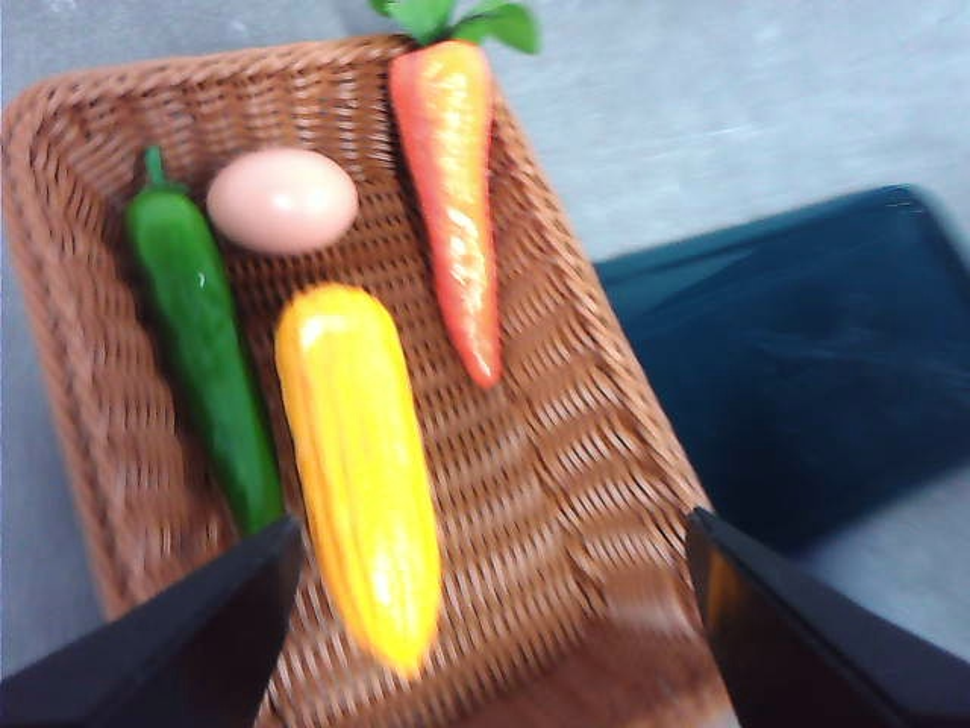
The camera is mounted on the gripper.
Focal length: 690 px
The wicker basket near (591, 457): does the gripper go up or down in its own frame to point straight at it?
down
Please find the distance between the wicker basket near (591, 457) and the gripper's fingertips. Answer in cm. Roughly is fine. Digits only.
16
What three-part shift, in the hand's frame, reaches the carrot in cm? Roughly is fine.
2 to the left, then 4 up, then 19 forward
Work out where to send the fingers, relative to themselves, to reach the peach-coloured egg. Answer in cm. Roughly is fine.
9 to the left, then 4 up, then 18 forward
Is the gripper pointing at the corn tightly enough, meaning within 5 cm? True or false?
False.
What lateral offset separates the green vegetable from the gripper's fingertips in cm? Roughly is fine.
11 to the left
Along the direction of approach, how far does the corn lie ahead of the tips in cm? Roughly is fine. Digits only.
11
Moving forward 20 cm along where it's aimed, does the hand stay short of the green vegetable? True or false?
False.
